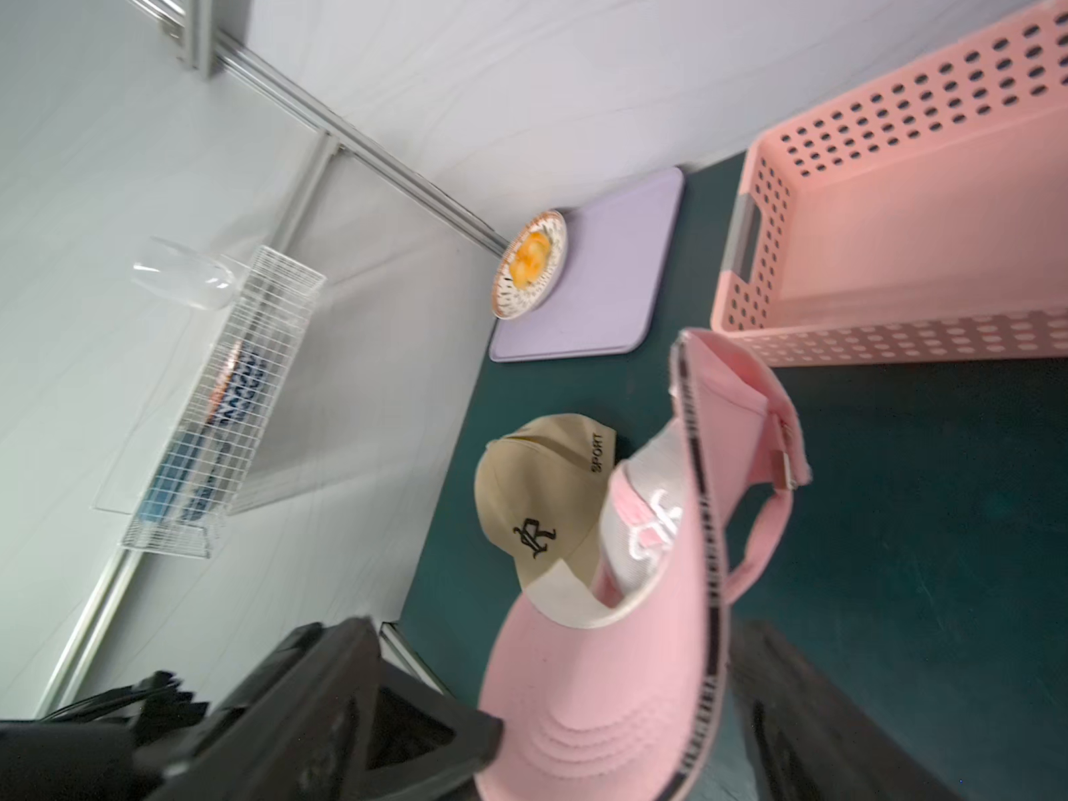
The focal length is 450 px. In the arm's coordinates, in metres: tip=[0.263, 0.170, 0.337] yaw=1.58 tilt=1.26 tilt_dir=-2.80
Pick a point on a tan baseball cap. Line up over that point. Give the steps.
Tan baseball cap: pixel (535, 499)
Where the gripper would land: (926, 726)
Gap right in the picture: about -0.263 m
Gap up in the picture: about 0.198 m
Picture right, in the arm's axes = (cos(yaw), sin(yaw)) = (cos(1.58), sin(1.58)) = (-0.009, 1.000)
Picture up, in the arm's axes = (-sin(yaw), cos(yaw)) = (-1.000, -0.009)
Move = gap right * picture right + gap up * picture up = -0.263 * (-0.009, 1.000) + 0.198 * (-1.000, -0.009) = (-0.196, -0.265) m
Goal = tip + move = (0.263, 0.170) + (-0.196, -0.265) = (0.067, -0.095) m
Length of the move = sqrt((-0.196)^2 + (-0.265)^2) = 0.330 m
Lined up before the move (within 0.02 m)? 0.330 >= 0.02, so no
